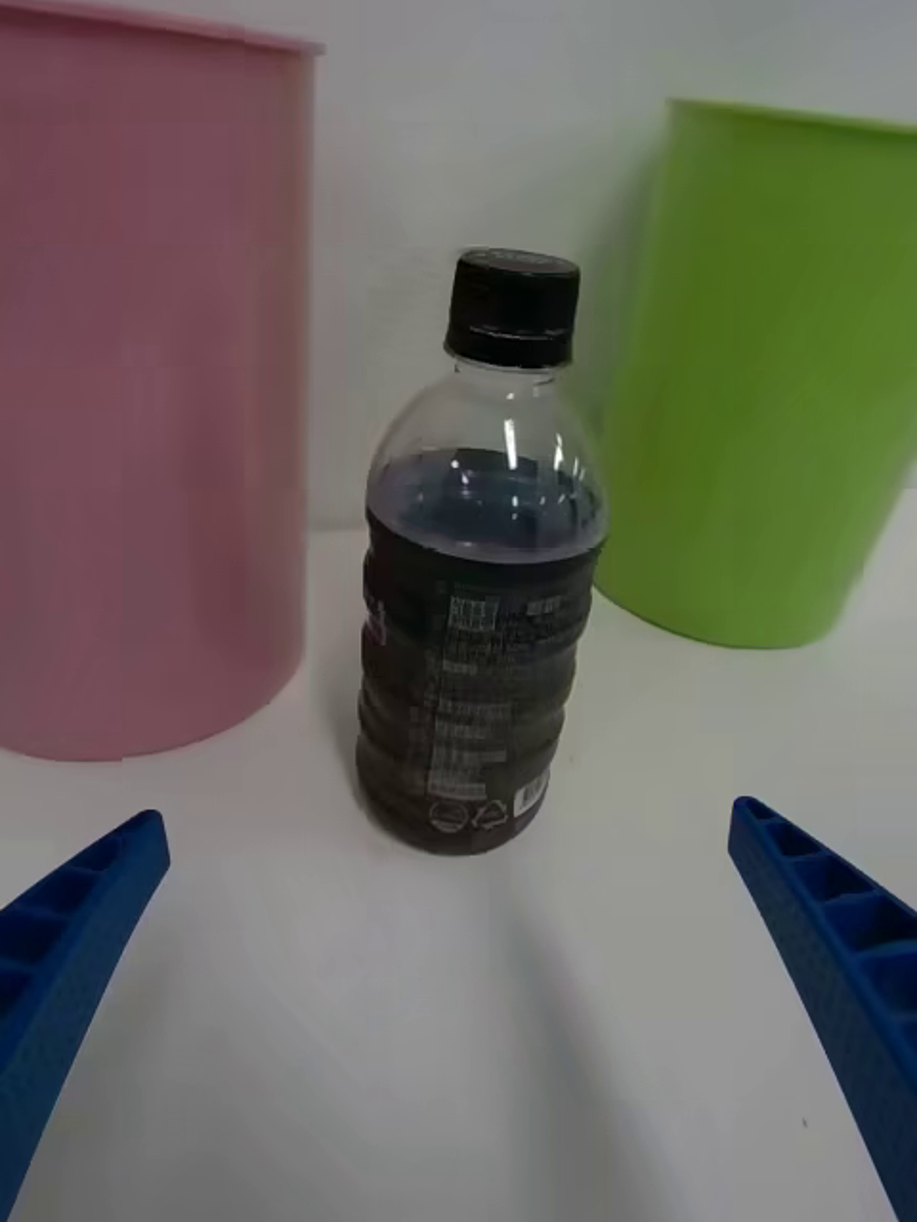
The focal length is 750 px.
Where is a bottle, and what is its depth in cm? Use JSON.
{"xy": [486, 520], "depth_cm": 18.6}
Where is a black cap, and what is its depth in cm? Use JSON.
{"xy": [495, 308], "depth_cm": 17.2}
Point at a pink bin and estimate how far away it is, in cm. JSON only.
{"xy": [153, 226], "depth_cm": 18.3}
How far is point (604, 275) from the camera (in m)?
0.40
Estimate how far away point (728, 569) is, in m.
0.35
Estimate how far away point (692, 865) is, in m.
0.26
